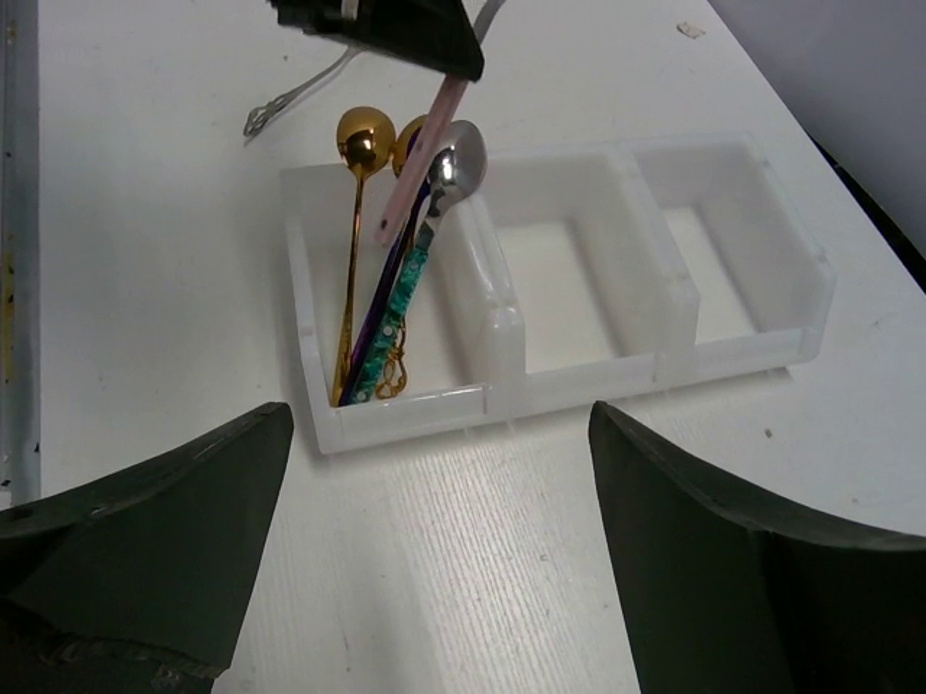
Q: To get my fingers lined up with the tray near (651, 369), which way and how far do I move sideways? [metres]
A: 0.132 metres right
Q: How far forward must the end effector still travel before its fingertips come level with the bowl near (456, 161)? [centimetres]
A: 25.3 centimetres
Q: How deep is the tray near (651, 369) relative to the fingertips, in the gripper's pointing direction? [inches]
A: 6.0 inches
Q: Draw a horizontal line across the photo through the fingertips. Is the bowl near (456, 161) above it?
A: yes
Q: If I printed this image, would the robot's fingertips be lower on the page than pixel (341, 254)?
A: yes
